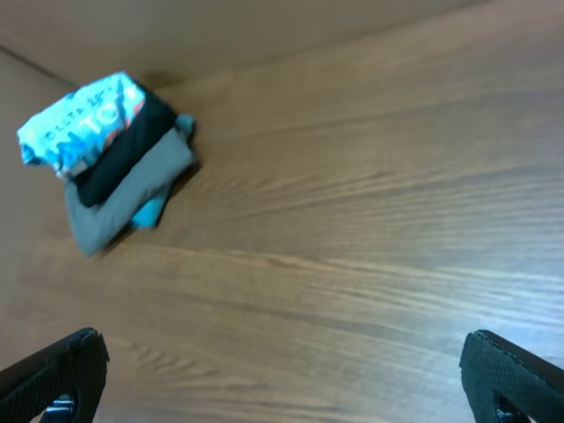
The point at (287, 100) — depth in centimeters? Format: JSON

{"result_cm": 64.4}

Find the distance between the point at (133, 338) and the camera. I need it in centimeters. Format: JSON

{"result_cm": 61.9}

What distance separates the point at (98, 168) from the camera in centimeters? Format: JSON

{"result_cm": 65.7}

Which is the more faraway one, the point at (324, 172) or the point at (73, 183)? Format: JSON

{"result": "point at (73, 183)"}

Taking the point at (337, 228) as the reference, how far behind it is the point at (170, 187) in depth in centimeters? Format: JSON

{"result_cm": 21.5}

Give me the direct distance from the point at (133, 338) to the point at (73, 183). I need it in centimeters. Format: JSON

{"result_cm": 29.0}

